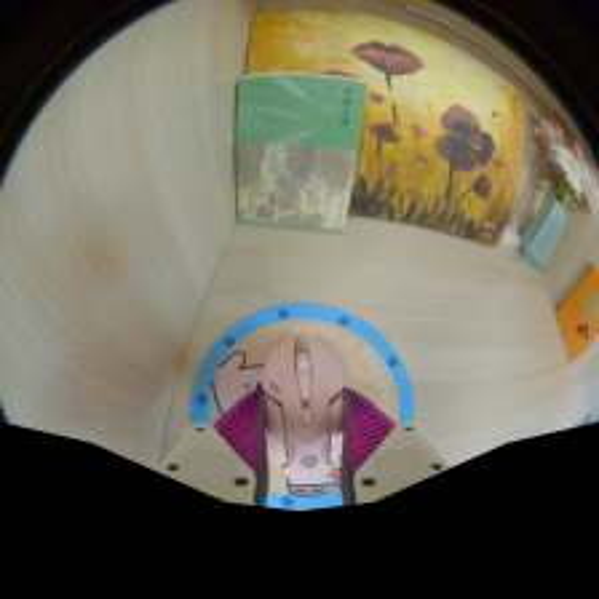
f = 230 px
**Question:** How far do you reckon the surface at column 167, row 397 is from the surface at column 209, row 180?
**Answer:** About 23.9 centimetres.

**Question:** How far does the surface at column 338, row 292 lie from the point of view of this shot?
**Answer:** 27.6 centimetres.

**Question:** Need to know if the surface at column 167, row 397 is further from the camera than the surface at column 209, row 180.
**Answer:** no

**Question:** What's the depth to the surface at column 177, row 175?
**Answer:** Roughly 16.7 centimetres from the viewpoint.

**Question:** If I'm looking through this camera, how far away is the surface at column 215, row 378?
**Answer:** Roughly 21.3 centimetres.

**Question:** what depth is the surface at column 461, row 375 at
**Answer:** Around 21.0 centimetres.

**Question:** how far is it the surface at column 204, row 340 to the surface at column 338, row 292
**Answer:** 16.3 centimetres or so.

